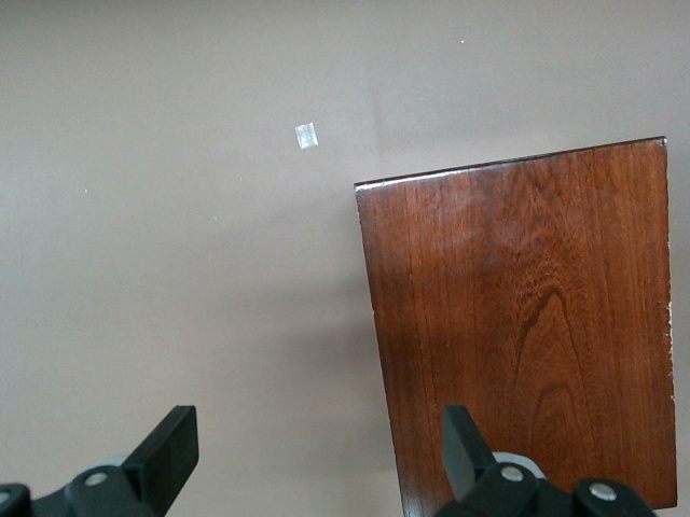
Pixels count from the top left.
Input: Is the surface at [228, 170] set back farther from the camera than the surface at [625, 267]?
(A) No
(B) Yes
Output: (B) Yes
